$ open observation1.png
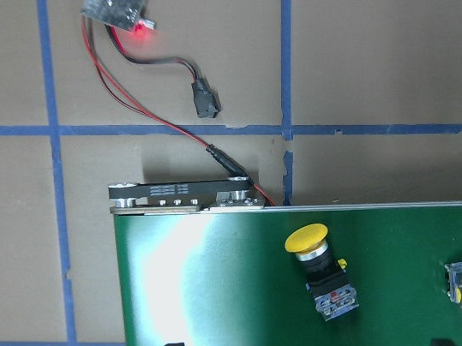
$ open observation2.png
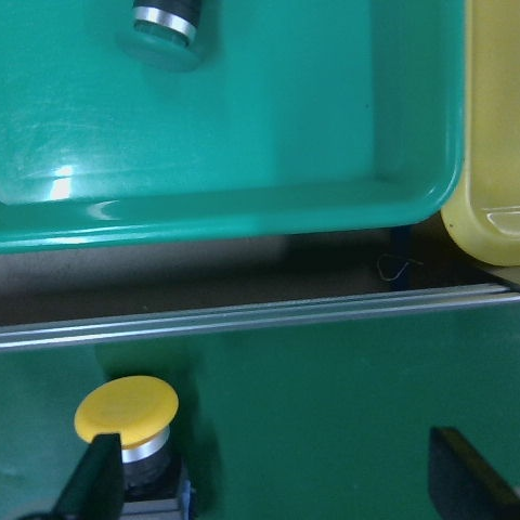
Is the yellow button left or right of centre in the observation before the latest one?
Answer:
Right
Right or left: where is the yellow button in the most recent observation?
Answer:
Left
